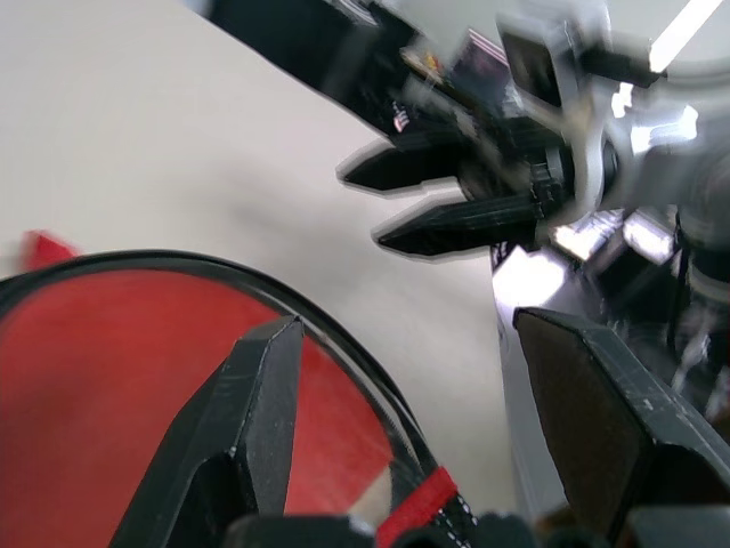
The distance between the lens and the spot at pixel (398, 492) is 7.1in.
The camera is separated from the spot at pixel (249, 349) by 3.1in.
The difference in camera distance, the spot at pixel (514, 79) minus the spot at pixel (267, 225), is -3.1in.
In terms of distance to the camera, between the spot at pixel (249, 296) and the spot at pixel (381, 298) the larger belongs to the spot at pixel (381, 298).
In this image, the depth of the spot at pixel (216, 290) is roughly 8.0in.
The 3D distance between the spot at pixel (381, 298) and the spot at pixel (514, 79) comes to 6.2in.
